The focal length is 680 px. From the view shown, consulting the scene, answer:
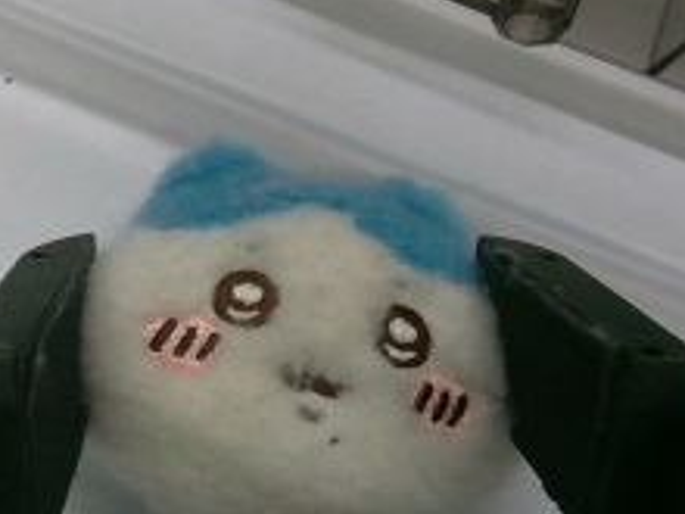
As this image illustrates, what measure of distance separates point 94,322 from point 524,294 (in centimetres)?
5.3

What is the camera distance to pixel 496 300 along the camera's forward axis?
0.307 feet

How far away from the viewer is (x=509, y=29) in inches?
3.68

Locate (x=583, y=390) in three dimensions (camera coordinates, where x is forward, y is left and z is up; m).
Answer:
(0.078, -0.025, -0.014)

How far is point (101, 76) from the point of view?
0.414ft

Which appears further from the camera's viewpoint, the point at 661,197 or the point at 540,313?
the point at 661,197

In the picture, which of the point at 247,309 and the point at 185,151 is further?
the point at 185,151

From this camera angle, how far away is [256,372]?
8.0cm

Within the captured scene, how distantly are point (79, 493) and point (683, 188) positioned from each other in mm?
126

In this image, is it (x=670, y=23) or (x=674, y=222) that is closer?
(x=670, y=23)

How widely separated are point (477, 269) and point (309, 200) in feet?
0.083

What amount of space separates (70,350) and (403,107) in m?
0.086

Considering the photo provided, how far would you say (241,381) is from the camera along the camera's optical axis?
79 millimetres

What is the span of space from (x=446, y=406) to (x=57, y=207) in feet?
0.251

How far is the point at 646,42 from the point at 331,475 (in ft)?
0.246

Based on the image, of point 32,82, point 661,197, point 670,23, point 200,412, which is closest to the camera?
point 200,412

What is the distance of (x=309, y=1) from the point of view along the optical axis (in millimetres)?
141

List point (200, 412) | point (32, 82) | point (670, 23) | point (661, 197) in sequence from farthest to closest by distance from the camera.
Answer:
point (661, 197) → point (32, 82) → point (670, 23) → point (200, 412)

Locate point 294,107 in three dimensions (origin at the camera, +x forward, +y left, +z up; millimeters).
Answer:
(133, 10, 29)

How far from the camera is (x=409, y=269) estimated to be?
0.294 feet

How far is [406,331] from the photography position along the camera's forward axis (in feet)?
0.282

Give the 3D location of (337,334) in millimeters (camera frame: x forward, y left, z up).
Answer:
(83, 1, -9)

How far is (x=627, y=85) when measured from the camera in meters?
0.150
